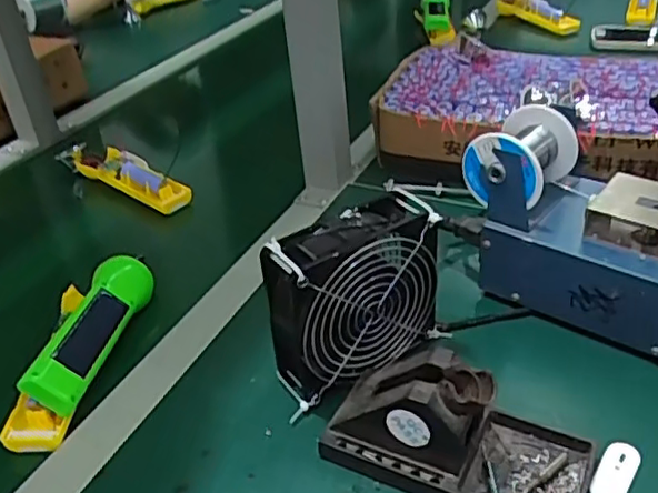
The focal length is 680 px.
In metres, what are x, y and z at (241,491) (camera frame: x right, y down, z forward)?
(-0.055, 0.154, 0.428)

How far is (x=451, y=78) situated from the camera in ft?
2.568

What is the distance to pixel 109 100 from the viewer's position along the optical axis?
95.6cm

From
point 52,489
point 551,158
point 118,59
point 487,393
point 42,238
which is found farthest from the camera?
point 118,59

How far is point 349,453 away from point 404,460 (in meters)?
0.035

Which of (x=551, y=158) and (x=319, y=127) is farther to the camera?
(x=319, y=127)

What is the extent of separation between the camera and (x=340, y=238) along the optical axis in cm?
43.8

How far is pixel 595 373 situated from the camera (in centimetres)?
50.0

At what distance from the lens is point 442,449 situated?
0.400 metres

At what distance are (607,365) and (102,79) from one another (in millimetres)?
1341

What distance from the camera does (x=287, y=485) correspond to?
0.429 metres

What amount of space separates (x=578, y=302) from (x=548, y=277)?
0.028 meters

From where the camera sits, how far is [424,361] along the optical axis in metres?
0.420

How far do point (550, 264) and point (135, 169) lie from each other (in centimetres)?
48.4

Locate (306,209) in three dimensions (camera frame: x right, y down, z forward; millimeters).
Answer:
(-24, -39, 714)

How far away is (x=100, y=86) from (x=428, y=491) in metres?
1.378

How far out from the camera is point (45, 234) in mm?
982

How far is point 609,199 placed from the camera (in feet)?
1.625

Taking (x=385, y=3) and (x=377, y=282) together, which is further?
(x=385, y=3)

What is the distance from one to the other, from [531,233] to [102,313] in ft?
1.143

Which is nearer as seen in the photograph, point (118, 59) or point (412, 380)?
point (412, 380)

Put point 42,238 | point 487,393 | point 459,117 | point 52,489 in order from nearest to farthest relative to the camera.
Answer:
point 487,393 < point 52,489 < point 459,117 < point 42,238

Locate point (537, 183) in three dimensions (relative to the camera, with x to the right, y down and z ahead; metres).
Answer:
(0.150, -0.045, 0.491)
